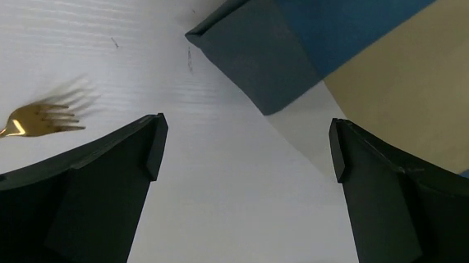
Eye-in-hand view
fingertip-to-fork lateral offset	14 centimetres left
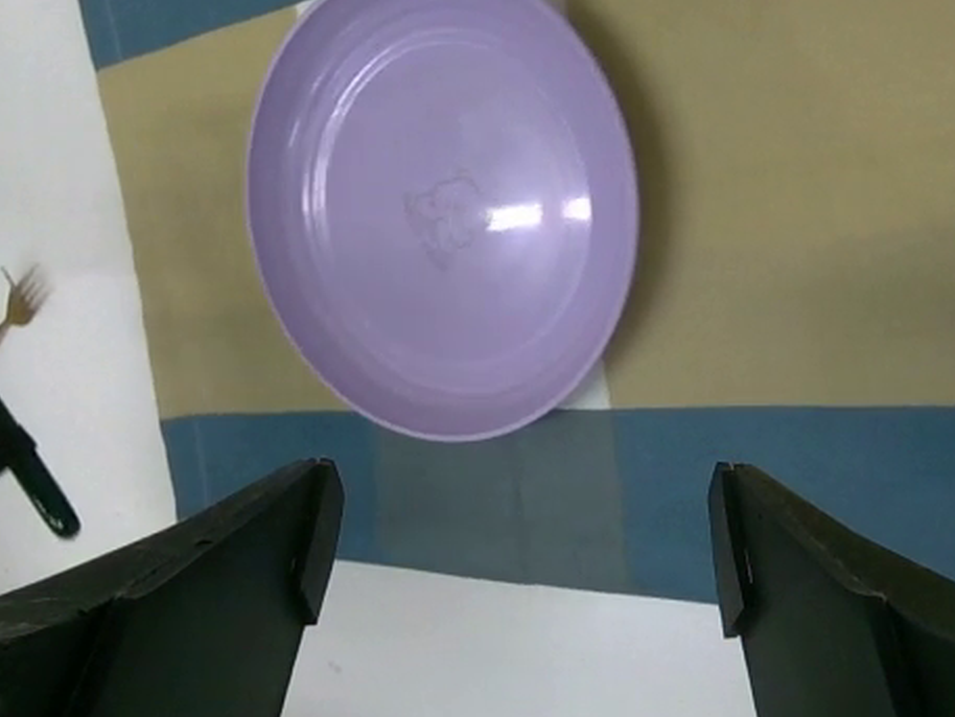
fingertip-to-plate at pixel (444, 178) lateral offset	4 centimetres left
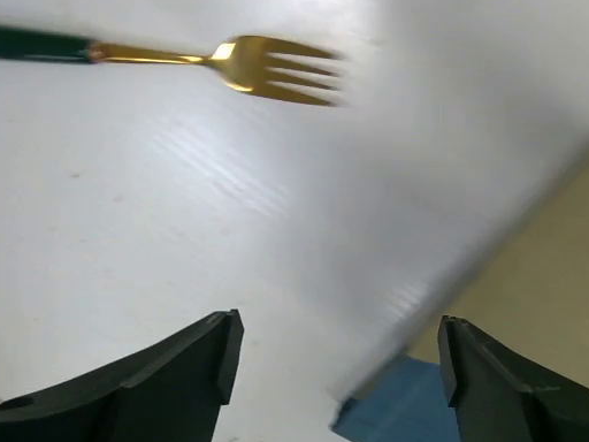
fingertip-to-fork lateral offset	4 centimetres left
